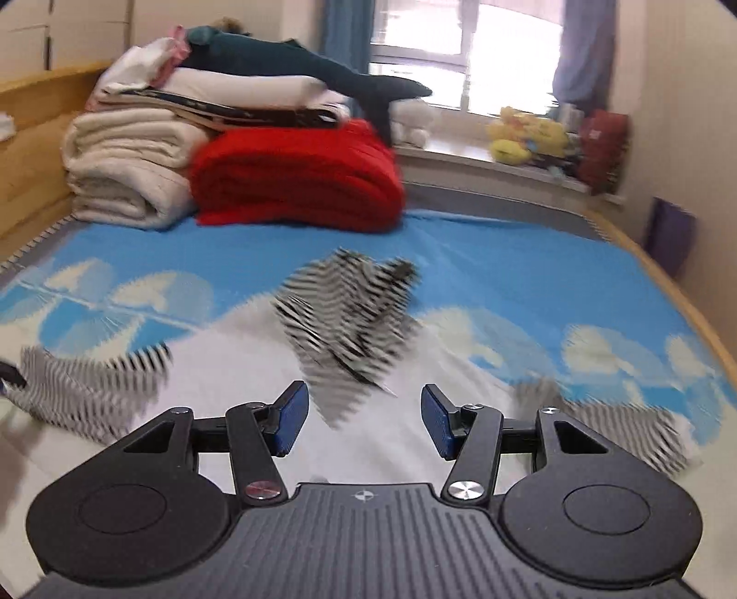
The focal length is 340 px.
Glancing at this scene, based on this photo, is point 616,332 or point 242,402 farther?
point 616,332

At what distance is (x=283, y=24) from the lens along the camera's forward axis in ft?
3.168

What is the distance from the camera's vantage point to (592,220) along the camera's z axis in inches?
45.32

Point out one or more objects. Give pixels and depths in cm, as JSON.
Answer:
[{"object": "striped collar", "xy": [349, 314], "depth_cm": 56.7}, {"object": "folded red blanket", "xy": [295, 180], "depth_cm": 80.2}, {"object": "blue-and-cream patterned bed cover", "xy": [529, 272], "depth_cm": 77.6}]

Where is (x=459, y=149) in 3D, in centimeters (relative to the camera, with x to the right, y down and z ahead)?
(38.1, -67.3, 127.0)

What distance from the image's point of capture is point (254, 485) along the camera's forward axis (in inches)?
2.34

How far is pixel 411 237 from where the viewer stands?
879mm

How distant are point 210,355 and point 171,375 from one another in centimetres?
7.1

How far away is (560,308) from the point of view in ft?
2.154

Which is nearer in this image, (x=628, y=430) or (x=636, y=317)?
(x=628, y=430)

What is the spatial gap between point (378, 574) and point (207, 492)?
0.115 feet

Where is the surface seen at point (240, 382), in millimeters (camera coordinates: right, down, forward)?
(-176, 95, 451)

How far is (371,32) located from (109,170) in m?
1.528

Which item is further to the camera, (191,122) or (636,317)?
(191,122)

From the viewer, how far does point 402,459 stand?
374mm

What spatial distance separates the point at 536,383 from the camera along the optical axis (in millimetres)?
467

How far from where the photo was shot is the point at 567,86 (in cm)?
133.7

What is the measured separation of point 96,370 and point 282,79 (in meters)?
0.833
